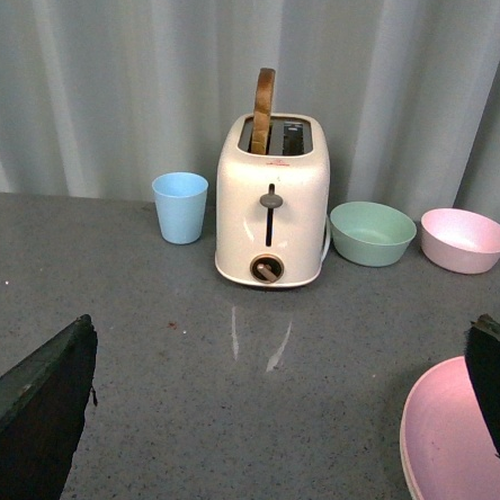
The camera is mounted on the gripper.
[request] Which vertical way does the arm shift, in its camera's picture, to aim straight at the pink plate at [451, 462]?
[reply] down
[request] Which way should I jog the tool to line it up with the pink plate at [451, 462], left or right?
[reply] right
[request] How far ahead, along the approach direction, is the pink plate at [451, 462] from the gripper fingers? Roughly is fine. Write numbers in words.
[reply] fourteen centimetres
